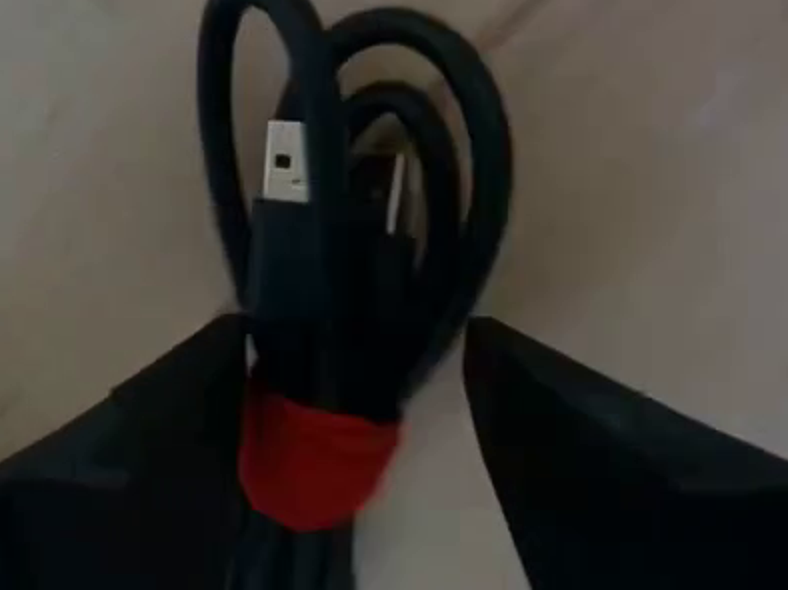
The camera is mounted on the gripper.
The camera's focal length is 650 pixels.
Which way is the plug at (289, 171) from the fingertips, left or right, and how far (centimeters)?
left by 1.2 centimeters
